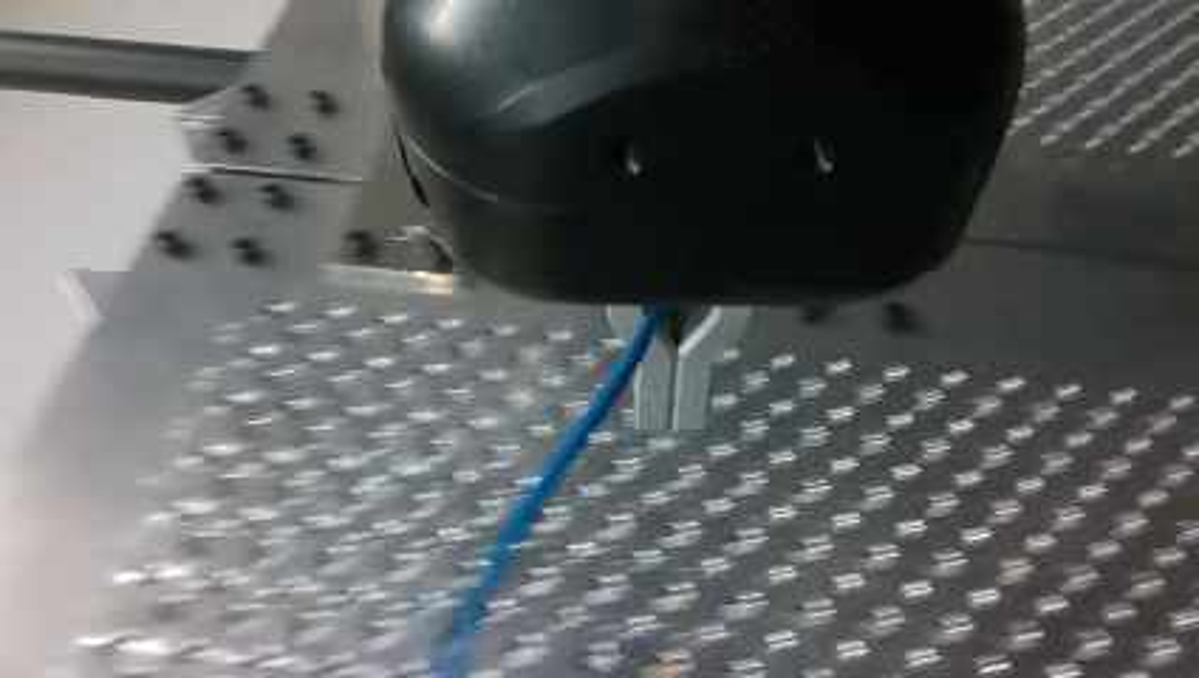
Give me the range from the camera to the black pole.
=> 44.4 centimetres
